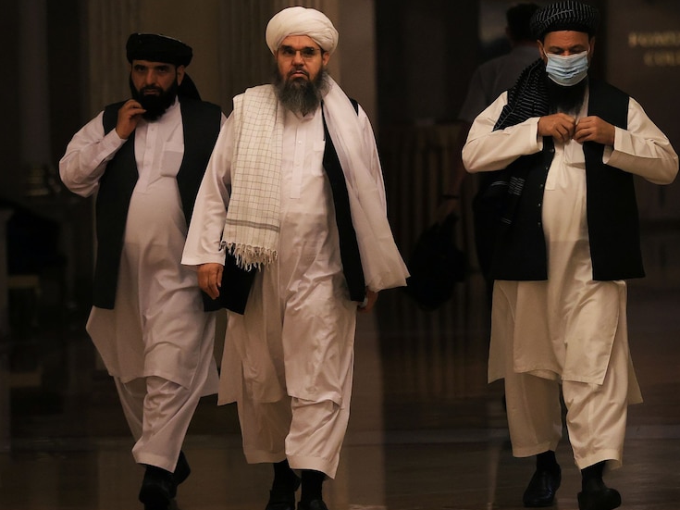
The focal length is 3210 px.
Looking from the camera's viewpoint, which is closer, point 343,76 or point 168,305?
point 168,305

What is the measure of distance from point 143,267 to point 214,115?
72 cm

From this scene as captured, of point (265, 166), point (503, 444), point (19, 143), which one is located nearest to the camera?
point (265, 166)

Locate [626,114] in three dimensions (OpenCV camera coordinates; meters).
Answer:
(1.05, -0.51, 11.72)

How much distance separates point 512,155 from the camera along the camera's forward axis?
38.3 ft

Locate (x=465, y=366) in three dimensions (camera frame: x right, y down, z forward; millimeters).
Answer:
(728, 648, 18612)

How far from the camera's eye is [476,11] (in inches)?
752

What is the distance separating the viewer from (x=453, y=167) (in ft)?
55.9

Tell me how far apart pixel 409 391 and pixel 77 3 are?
3.33 meters

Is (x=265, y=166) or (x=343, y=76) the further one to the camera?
(x=343, y=76)

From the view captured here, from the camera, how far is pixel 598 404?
1132 centimetres

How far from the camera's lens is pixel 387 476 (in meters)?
13.3

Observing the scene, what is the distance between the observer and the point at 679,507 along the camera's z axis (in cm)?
1154

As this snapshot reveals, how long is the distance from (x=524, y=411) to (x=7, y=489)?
2.49 m

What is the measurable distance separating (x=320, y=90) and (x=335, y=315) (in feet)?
2.74

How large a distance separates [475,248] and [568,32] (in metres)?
8.12

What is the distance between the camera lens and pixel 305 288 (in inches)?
445

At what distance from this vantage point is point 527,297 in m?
11.8

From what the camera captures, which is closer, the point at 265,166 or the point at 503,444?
the point at 265,166

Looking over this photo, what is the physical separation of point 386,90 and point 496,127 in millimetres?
8187

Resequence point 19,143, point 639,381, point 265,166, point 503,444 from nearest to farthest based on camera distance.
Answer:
1. point 265,166
2. point 503,444
3. point 639,381
4. point 19,143

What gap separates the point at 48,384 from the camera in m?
18.6

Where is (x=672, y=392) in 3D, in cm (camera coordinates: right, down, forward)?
(172, 72, 1668)
